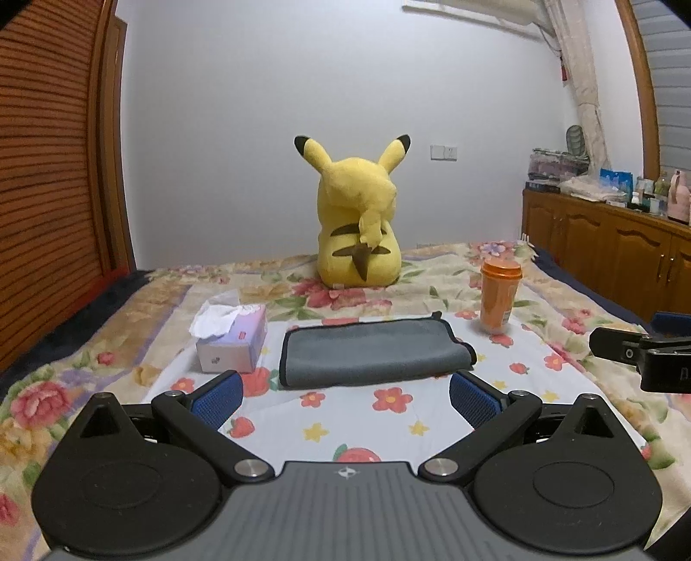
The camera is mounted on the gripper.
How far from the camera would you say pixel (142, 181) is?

1.60 metres

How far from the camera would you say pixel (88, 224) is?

0.70 metres

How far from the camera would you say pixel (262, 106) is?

1.54 metres

